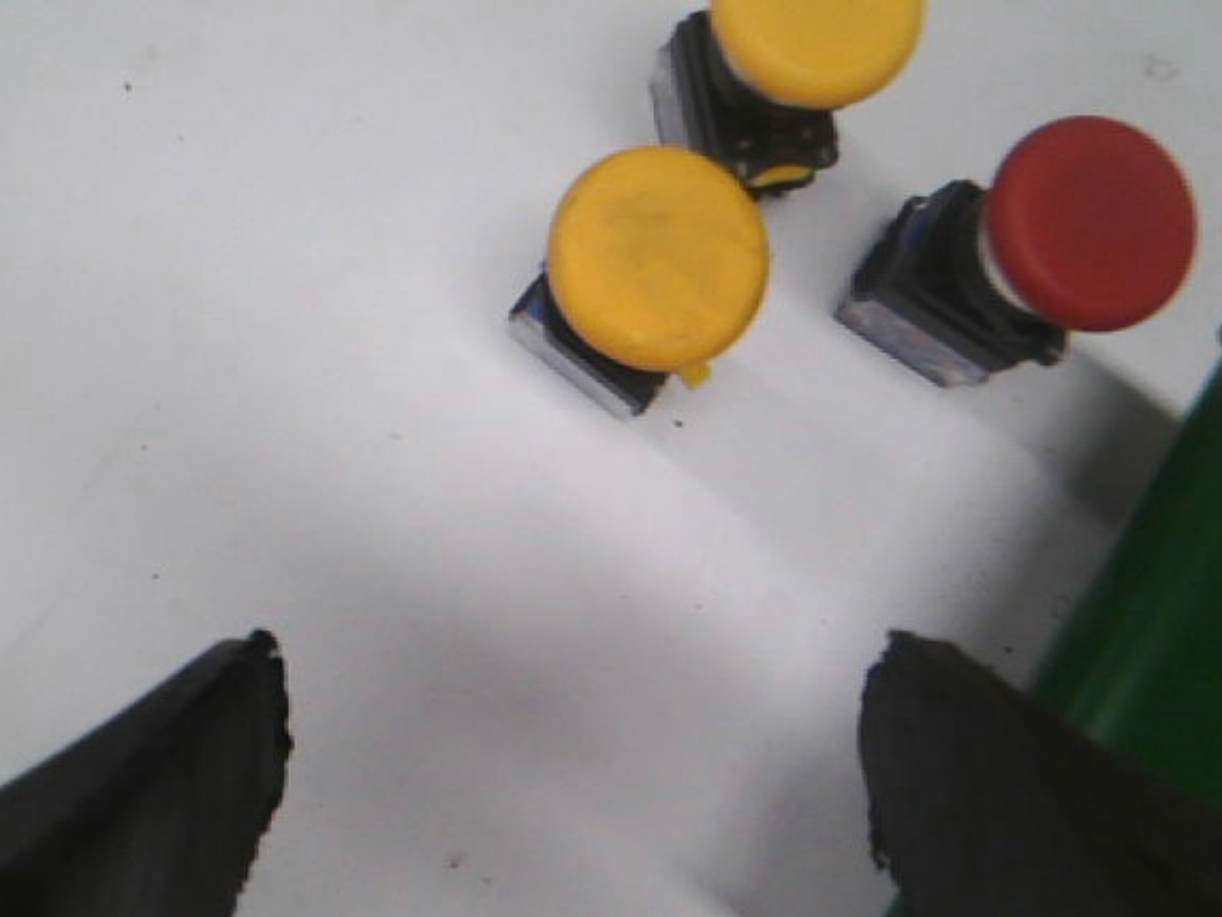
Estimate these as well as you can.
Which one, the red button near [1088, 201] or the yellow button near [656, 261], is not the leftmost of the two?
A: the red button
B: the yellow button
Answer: A
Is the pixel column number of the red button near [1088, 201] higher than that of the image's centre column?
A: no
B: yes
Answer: B
